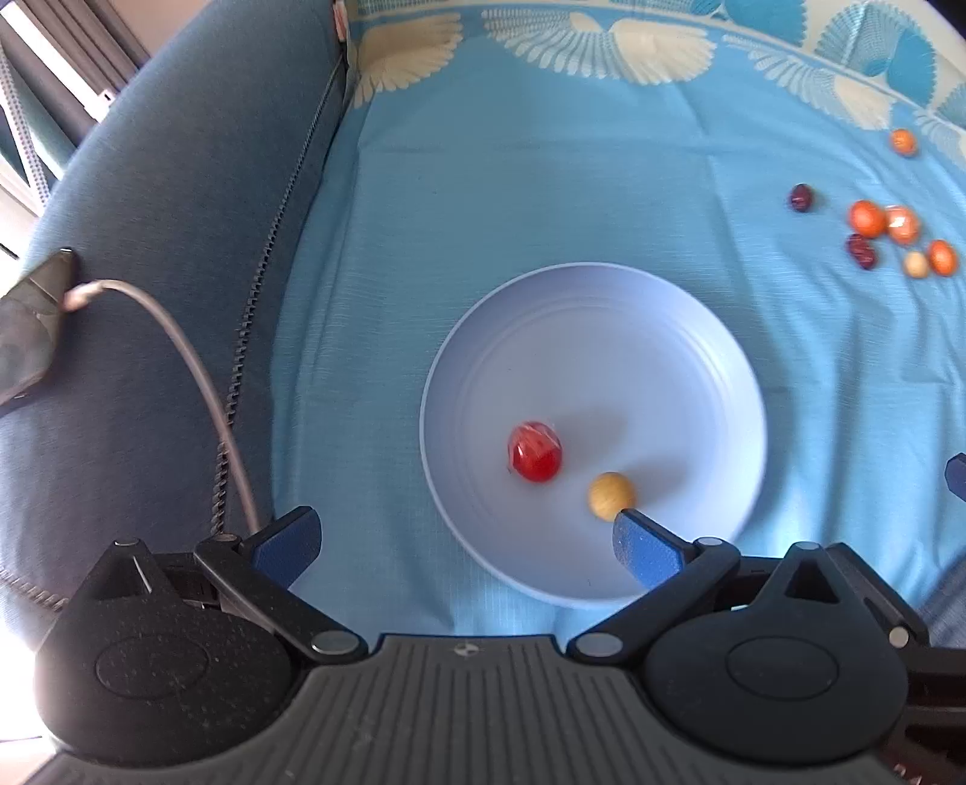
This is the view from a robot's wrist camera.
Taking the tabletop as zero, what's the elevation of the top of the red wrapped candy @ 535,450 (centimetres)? 2 cm
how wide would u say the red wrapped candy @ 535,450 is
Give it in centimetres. 3 cm
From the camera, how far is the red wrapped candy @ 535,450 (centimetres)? 23 cm
